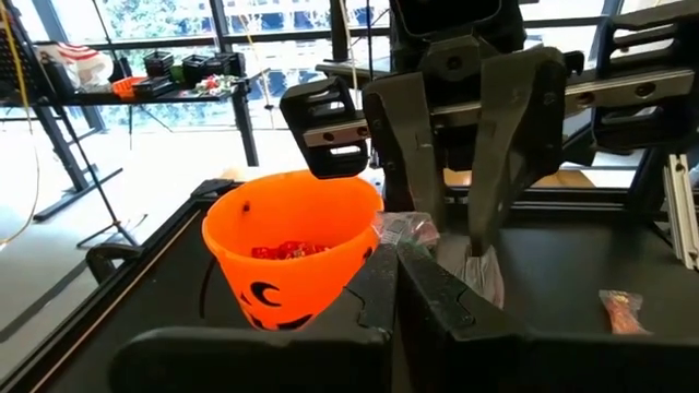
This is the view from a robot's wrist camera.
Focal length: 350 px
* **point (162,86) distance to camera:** 1.79 m.
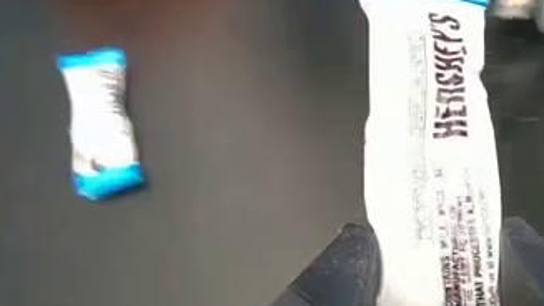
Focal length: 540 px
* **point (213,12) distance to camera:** 0.37 m.
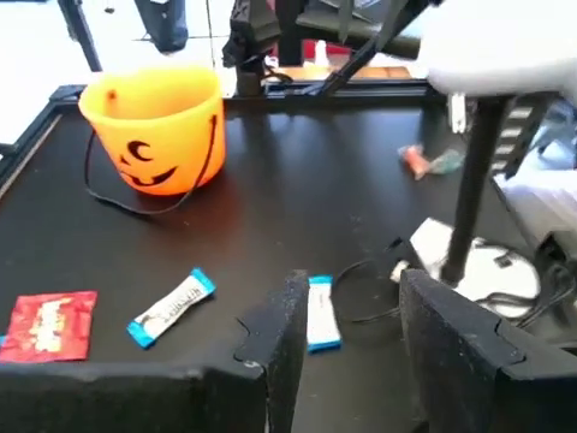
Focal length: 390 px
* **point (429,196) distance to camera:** 0.55 m.
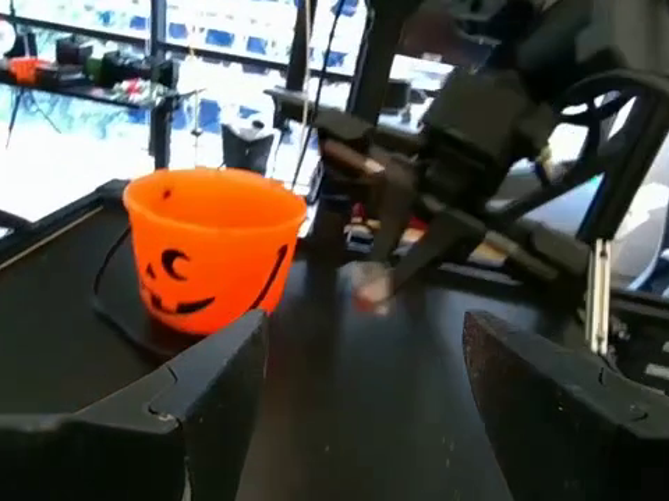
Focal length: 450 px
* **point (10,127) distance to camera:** 3.33 m.
